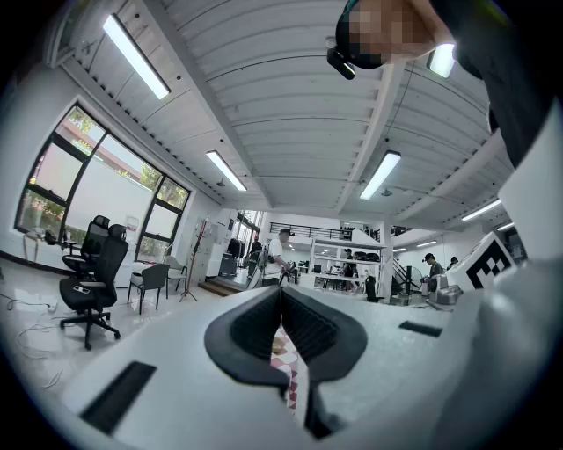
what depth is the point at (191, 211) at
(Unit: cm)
The point at (191, 211) sits about 331.1 centimetres away.
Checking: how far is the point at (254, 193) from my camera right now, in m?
Its depth is about 3.766 metres.
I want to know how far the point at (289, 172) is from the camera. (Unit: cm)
The camera is 258.8 centimetres from the point at (289, 172).
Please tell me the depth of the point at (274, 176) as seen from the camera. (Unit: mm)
Approximately 2793 millimetres.
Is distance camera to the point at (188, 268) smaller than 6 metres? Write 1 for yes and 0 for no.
1
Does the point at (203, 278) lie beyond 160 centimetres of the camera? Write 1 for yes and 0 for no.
1
